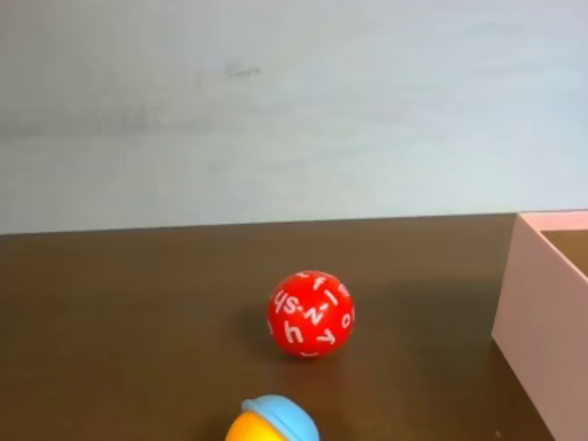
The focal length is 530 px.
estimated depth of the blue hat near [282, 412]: 28.7 centimeters.
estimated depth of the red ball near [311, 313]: 37.0 centimeters.
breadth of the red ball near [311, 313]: 6.2 centimeters.
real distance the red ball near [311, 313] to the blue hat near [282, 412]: 10.0 centimeters.
